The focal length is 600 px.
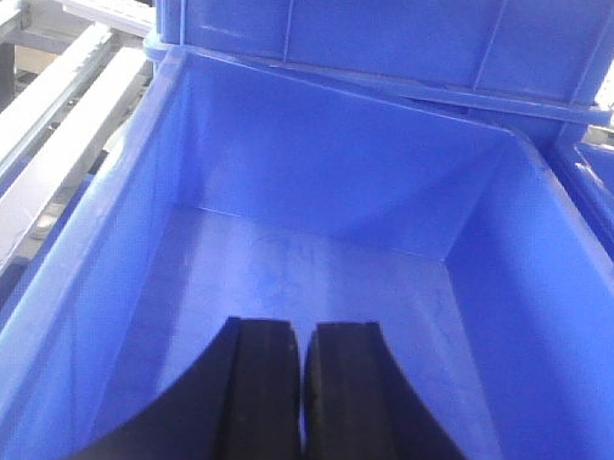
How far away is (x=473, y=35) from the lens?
21.98 inches

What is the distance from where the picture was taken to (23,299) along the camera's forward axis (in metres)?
0.26

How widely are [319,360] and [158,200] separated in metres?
0.42

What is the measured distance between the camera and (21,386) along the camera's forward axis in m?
0.23

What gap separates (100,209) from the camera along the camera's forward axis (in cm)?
32.4

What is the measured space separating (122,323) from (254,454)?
0.38m

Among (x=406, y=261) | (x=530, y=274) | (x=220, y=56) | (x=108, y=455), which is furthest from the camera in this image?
(x=406, y=261)

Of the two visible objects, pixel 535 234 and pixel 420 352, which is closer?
pixel 535 234

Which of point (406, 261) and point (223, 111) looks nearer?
point (223, 111)

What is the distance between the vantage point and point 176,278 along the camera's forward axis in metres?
0.54

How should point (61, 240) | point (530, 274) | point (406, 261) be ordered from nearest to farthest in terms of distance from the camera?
point (61, 240)
point (530, 274)
point (406, 261)

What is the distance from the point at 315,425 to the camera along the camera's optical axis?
3.40 inches

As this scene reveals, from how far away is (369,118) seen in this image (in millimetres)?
559

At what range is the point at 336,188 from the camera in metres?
0.60

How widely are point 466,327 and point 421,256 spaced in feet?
0.34

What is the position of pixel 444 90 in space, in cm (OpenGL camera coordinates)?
(13.0, 13.3, -57.5)

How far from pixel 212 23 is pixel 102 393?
33.7cm

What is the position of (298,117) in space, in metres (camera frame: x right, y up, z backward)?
(-0.008, 0.105, -0.556)

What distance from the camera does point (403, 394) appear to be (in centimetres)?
9.5

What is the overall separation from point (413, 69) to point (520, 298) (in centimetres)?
23.5

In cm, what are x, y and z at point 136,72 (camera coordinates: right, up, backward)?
(-23.8, 22.1, -83.3)

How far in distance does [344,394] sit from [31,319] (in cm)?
20.5

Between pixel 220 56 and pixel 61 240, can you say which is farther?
pixel 220 56
